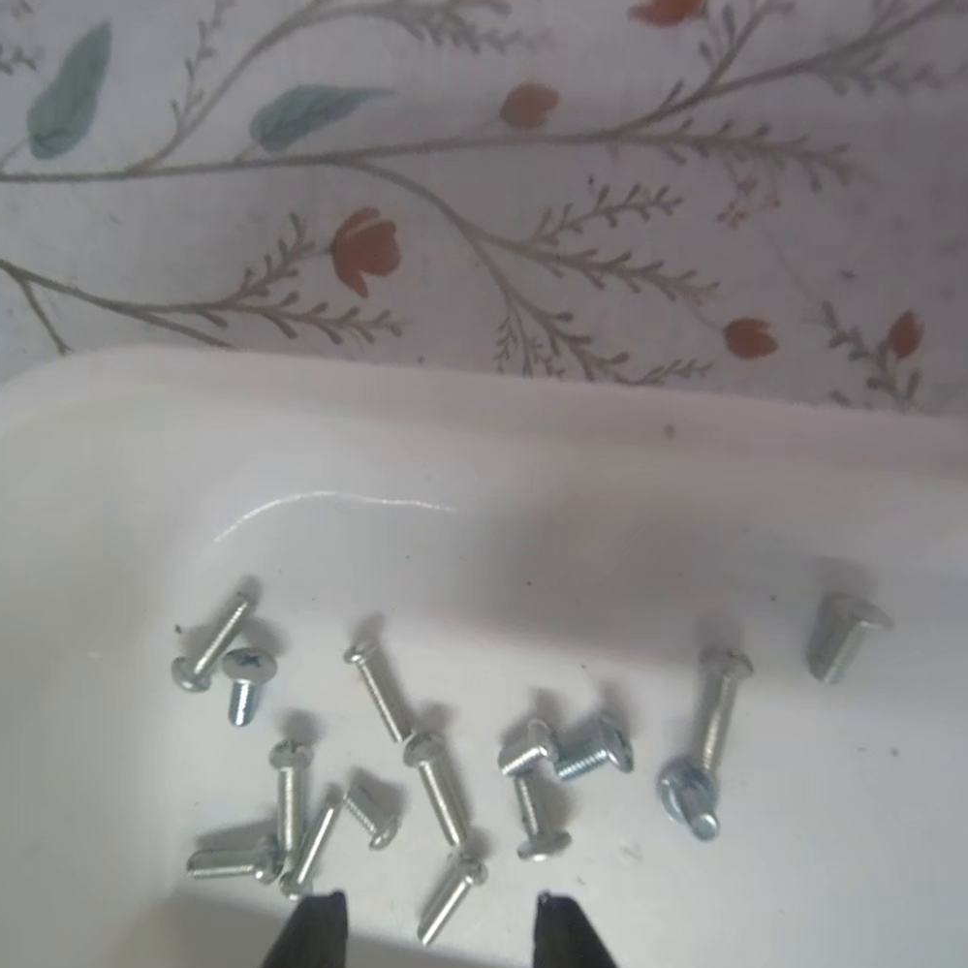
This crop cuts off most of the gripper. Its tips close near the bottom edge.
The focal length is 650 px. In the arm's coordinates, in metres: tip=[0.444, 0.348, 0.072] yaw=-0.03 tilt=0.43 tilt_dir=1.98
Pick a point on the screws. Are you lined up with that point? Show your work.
Screws: at (434, 782)
Going straight down, the gripper lands at: (483, 788)
Offset right in the picture ~ -0.011 m
Offset up in the picture ~ 0.001 m
Picture right, in the arm's axes = (cos(yaw), sin(yaw)) = (cos(-0.03), sin(-0.03)) = (1.000, -0.030)
Picture up, in the arm's axes = (-sin(yaw), cos(yaw)) = (0.030, 1.000)
Move = offset right * picture right + offset up * picture up = -0.011 * (1.000, -0.030) + 0.001 * (0.030, 1.000) = (-0.011, 0.001) m
Goal = tip + move = (0.444, 0.348) + (-0.011, 0.001) = (0.433, 0.349) m
Length of the move = sqrt((-0.011)**2 + 0.001**2) = 0.011 m
Lined up (within 0.02 m)? 0.011 < 0.02, so yes
